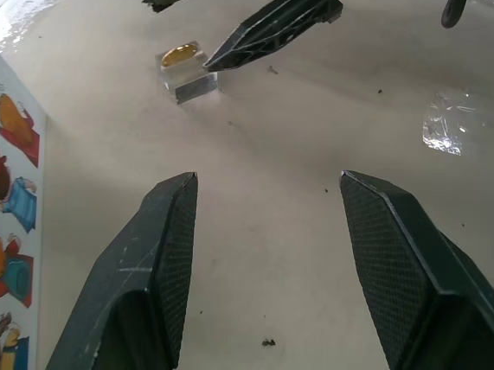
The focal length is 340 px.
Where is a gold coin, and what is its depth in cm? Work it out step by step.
Pixel: (184, 52)
Opposite edges: (162, 61), (197, 47)
Apparent size = √((197 - 162)² + (61 - 47)²) = 38 px
Actual size ≈ 2.4 cm
Distance = focal length · actual size / apparent size = 340 · 2.4 / 38 = 21.5 cm
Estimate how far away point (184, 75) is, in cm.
21.9
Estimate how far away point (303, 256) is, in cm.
18.1
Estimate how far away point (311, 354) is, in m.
0.160
